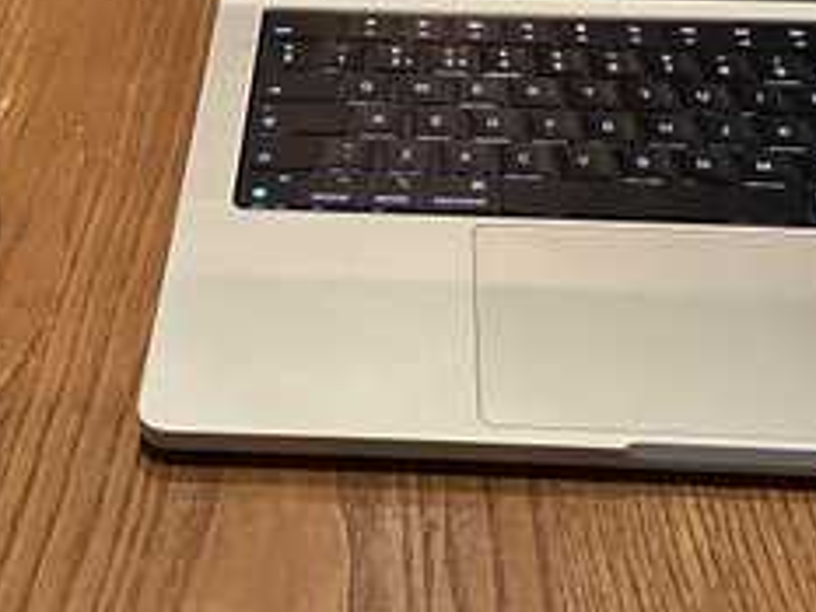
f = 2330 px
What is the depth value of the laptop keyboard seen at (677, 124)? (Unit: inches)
27.3 inches
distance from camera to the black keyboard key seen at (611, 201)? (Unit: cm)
66.9 centimetres
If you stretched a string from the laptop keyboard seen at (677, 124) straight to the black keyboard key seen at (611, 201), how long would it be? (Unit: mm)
40 millimetres
